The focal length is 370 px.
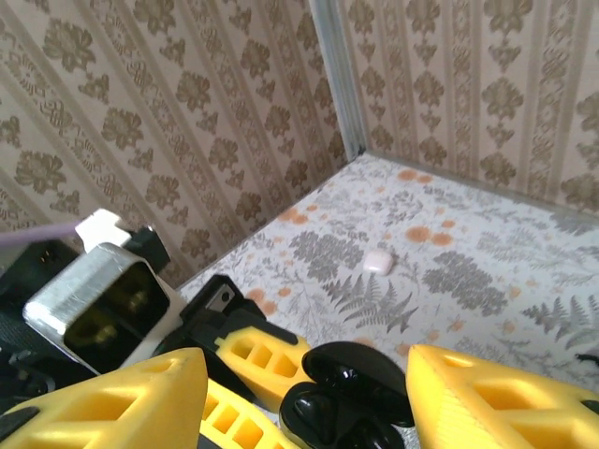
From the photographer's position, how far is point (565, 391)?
0.07 m

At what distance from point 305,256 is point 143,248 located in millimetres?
521

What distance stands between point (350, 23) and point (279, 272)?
20.63 inches

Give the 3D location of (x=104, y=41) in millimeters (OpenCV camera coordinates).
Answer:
(-304, -280, 554)

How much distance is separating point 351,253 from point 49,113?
52.8 cm

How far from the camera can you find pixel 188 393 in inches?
3.17

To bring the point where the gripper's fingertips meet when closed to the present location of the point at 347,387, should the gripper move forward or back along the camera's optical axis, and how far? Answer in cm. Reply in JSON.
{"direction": "forward", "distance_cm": 4.3}

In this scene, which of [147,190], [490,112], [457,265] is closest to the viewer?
[457,265]

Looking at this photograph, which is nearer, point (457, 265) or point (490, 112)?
point (457, 265)

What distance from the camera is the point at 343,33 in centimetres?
77.0

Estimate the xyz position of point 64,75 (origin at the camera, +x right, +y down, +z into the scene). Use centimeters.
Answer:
(-35.6, -22.3, 54.0)

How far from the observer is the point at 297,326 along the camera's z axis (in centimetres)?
56.4

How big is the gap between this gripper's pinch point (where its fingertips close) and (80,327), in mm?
88

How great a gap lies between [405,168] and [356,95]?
0.22 m

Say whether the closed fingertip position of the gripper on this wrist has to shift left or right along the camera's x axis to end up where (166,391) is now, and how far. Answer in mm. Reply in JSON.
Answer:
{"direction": "left", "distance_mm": 27}

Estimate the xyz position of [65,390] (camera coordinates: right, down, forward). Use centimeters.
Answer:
(-4.5, 3.2, 6.9)

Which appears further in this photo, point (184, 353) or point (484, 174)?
point (484, 174)

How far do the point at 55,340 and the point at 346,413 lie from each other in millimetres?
108

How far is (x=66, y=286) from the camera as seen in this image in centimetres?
13.6

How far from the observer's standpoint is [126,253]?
0.15 meters

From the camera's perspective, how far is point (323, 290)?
604 millimetres

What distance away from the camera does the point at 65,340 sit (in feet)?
0.41

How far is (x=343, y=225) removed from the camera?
71.0cm

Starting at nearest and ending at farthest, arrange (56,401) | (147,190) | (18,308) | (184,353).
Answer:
(56,401)
(184,353)
(18,308)
(147,190)

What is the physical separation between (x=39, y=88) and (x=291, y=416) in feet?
2.00

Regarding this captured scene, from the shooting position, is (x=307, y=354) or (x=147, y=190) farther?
(x=147, y=190)

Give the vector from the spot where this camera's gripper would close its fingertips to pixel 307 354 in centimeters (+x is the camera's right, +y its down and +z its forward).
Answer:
(0.1, 1.5, 5.0)
